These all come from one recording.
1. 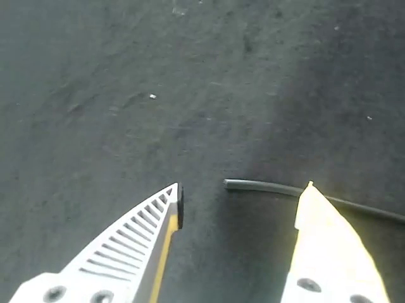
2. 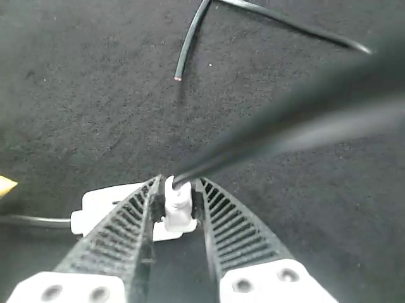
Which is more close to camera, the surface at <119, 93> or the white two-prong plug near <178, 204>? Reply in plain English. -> Comparing how far the surface at <119, 93> and the white two-prong plug near <178, 204> are from the camera, the nearer is the white two-prong plug near <178, 204>.
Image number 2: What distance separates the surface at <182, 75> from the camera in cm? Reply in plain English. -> The camera sees the surface at <182, 75> at a depth of 20.4 cm.
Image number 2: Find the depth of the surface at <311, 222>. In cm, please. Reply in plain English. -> The surface at <311, 222> sits 17.0 cm from the camera.
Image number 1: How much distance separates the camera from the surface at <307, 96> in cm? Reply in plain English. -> The depth of the surface at <307, 96> is 17.2 cm.
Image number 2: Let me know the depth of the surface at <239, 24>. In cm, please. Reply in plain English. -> The distance between the lens and the surface at <239, 24> is 22.1 cm.
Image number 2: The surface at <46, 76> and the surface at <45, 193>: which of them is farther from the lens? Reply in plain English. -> Between the surface at <46, 76> and the surface at <45, 193>, the more distant from the lens is the surface at <46, 76>.
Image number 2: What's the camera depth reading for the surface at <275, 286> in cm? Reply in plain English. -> The range from the camera to the surface at <275, 286> is 7.5 cm.
